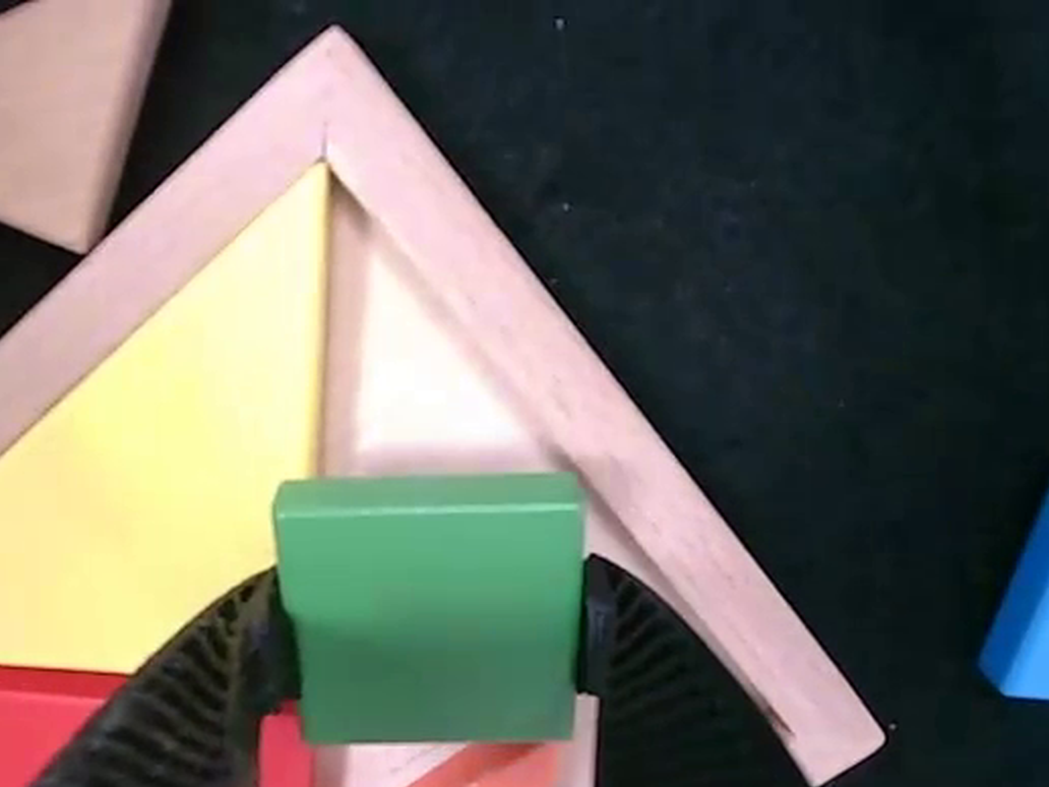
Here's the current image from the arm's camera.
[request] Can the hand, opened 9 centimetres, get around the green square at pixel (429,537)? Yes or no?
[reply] Yes
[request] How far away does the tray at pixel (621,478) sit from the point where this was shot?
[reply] Somewhere near 12.4 centimetres.
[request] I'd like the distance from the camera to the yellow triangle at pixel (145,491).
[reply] Looks like 12.3 centimetres.
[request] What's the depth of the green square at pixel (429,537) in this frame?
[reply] Maybe 11.1 centimetres.
